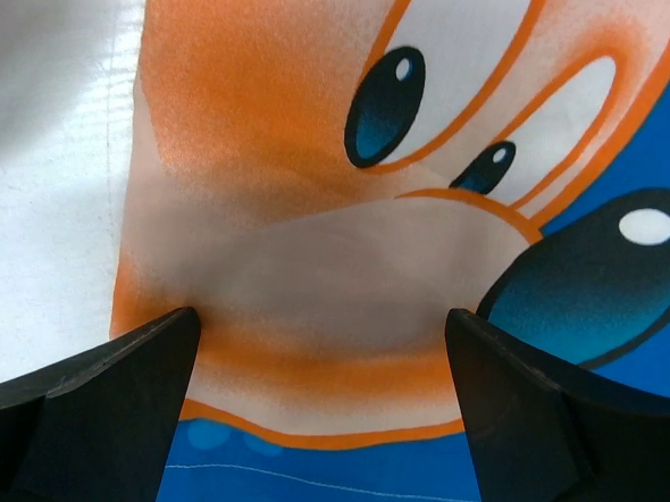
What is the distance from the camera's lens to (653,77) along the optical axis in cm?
12.9

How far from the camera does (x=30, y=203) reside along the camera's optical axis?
0.130 m

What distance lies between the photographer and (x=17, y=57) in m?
0.117

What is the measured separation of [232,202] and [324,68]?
46mm

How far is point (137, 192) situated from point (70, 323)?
0.171 ft

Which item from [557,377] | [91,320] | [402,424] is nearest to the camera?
[557,377]

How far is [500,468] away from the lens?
0.324 ft

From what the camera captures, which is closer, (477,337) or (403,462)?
(477,337)

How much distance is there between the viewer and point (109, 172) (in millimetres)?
129

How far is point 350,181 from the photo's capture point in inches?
5.27

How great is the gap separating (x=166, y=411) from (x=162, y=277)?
0.137ft

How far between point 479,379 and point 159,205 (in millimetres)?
103

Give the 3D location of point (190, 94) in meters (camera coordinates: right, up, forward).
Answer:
(-0.039, 0.043, 0.122)

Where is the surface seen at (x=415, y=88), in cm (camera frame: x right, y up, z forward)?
(2.2, 4.6, 12.5)

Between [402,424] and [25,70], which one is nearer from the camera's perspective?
[25,70]

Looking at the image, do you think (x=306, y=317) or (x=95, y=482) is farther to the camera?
(x=306, y=317)

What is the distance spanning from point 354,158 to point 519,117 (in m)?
0.050

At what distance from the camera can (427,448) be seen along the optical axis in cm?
17.6

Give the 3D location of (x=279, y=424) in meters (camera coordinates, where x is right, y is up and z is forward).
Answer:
(-0.021, -0.066, 0.166)

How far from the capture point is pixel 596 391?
76mm

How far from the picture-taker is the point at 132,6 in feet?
0.376

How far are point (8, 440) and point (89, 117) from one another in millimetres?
90

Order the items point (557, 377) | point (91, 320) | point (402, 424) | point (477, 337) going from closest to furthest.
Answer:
point (557, 377)
point (477, 337)
point (91, 320)
point (402, 424)
